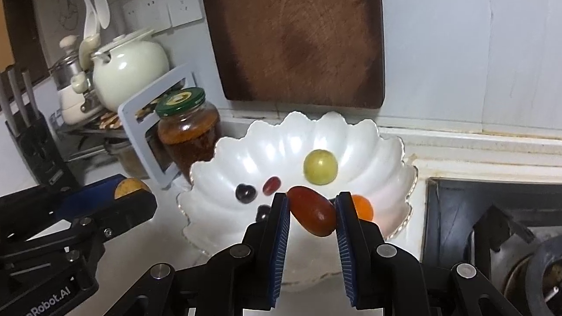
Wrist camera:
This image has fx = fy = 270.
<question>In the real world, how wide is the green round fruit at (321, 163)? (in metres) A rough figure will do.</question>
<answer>My estimate is 0.05 m.</answer>
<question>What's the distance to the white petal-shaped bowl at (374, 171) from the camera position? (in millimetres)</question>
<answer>Approximately 354 mm.</answer>
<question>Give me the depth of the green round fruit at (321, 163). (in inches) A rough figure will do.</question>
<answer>Its depth is about 14 in.</answer>
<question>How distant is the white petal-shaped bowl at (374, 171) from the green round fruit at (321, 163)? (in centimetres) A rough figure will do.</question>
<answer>Close to 7 cm.</answer>
